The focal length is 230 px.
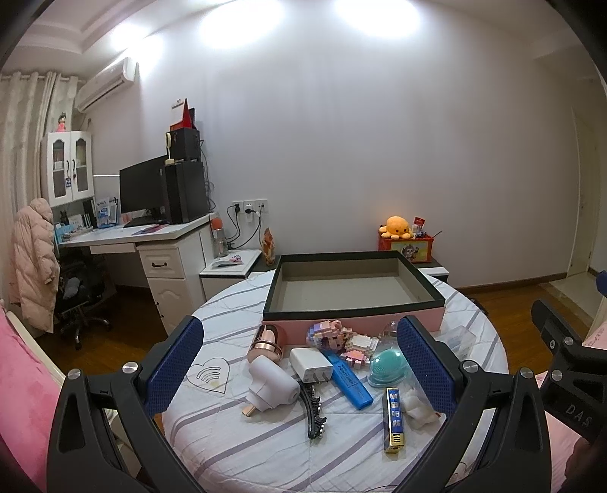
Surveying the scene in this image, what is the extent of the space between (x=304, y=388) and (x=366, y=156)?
4.647 feet

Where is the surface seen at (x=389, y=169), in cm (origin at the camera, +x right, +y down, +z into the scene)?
(59.3, -51.7, 136.8)

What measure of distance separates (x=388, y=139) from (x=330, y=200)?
0.566m

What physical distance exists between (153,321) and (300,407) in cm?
174.9

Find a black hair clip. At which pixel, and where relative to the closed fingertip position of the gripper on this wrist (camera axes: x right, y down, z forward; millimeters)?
(312, 411), offset (16, 137, 75)

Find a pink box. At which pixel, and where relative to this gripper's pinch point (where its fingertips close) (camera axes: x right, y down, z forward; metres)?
[428, 316], offset (0.202, 0.069, 0.179)

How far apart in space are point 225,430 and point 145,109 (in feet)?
6.931

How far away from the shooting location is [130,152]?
1.474 metres

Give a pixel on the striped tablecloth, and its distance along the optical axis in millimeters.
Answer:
(235,446), 168 millimeters

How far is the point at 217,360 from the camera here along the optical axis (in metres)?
0.298

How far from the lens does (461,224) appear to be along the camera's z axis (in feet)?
4.635

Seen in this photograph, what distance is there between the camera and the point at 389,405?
19.3cm

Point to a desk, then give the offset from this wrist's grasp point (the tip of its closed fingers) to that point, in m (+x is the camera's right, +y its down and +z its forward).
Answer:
(152, 236), offset (-0.770, -0.108, 0.945)

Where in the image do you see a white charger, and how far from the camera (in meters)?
(310, 363), 0.256 meters

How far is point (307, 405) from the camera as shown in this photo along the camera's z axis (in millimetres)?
216

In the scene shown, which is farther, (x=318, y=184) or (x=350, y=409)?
(x=318, y=184)

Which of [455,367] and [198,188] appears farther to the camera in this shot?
[198,188]

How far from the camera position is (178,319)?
1247mm

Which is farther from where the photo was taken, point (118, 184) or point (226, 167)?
point (118, 184)

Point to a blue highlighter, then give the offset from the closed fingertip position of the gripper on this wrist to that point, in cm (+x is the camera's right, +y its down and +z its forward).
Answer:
(349, 379), offset (6.3, 12.2, 11.5)

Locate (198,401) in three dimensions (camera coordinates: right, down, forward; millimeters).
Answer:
(-120, 185, 224)

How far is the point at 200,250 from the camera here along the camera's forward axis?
4.393ft

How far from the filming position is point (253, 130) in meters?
1.363
